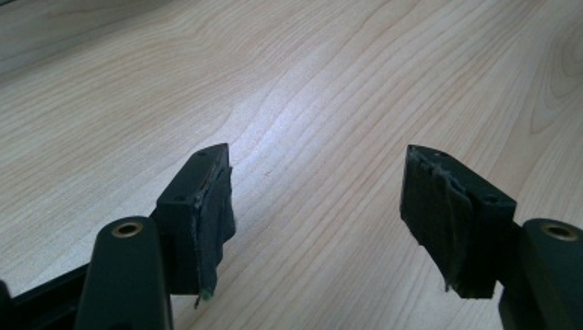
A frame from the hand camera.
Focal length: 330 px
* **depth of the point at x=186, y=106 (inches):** 6.1
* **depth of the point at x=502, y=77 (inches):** 8.8
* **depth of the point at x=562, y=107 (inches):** 8.9
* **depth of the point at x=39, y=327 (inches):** 2.2
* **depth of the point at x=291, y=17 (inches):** 7.7
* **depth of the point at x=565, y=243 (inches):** 2.5
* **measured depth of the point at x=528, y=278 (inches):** 2.4
